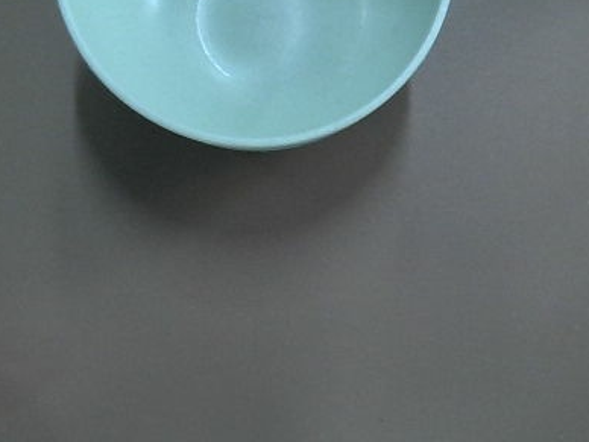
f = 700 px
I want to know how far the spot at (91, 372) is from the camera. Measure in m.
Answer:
Approx. 0.278 metres.
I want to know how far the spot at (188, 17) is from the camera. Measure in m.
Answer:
Approx. 0.290 metres.
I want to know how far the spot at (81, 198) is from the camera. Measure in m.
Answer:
Approx. 0.288 metres.
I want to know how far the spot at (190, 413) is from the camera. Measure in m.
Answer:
Approx. 0.275 metres.
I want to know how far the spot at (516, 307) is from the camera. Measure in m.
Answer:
Approx. 0.280 metres.
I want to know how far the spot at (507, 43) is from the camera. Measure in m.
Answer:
Approx. 0.295 metres.
